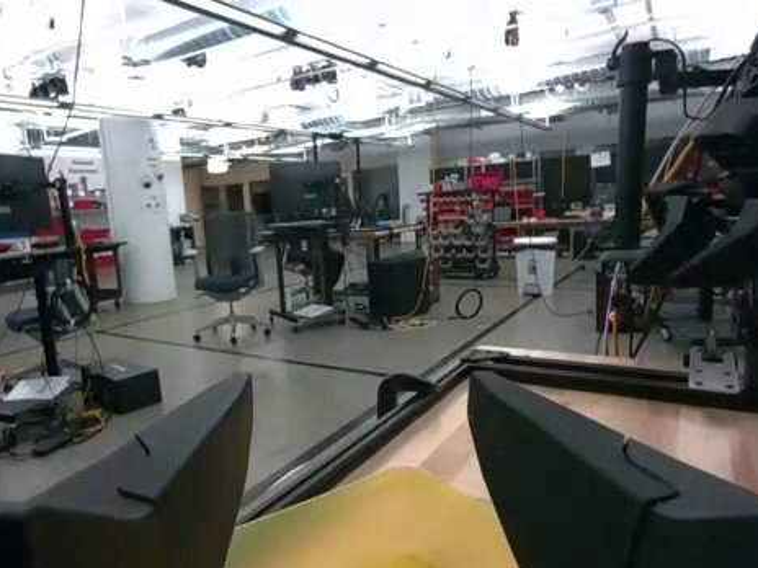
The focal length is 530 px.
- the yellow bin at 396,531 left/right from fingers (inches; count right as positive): 2.1
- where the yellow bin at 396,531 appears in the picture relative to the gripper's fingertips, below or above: below
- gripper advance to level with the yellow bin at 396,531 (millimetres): 233
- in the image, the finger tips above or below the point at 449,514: above
